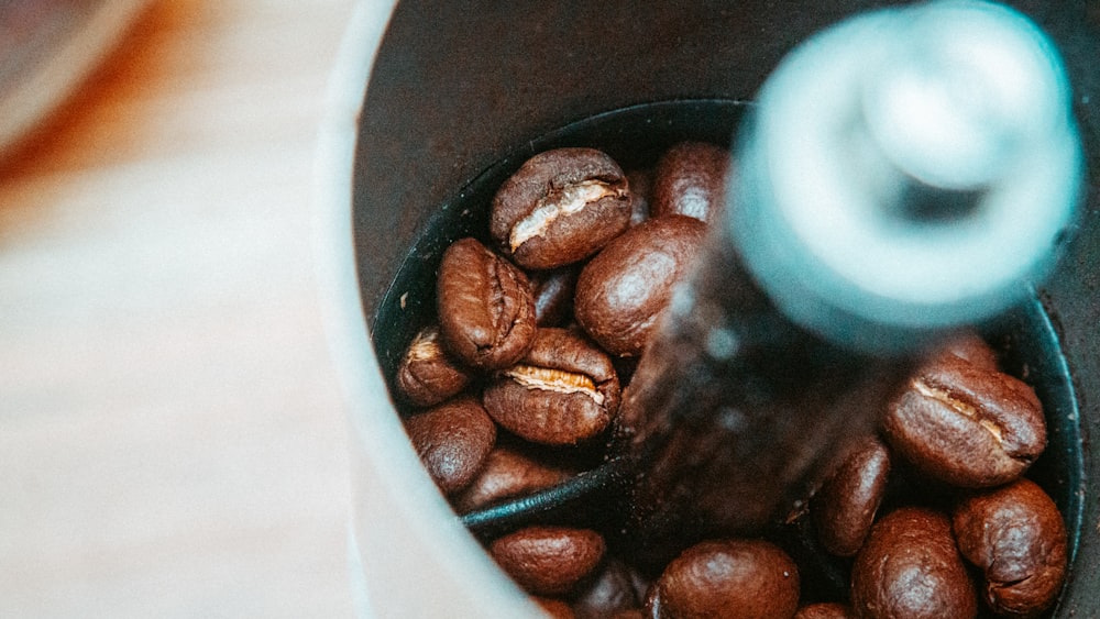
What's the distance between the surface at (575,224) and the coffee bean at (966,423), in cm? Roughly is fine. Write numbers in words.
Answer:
three centimetres
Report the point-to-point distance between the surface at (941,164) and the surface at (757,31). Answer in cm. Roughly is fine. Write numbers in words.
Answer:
four centimetres
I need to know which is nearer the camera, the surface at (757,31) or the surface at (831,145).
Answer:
the surface at (831,145)
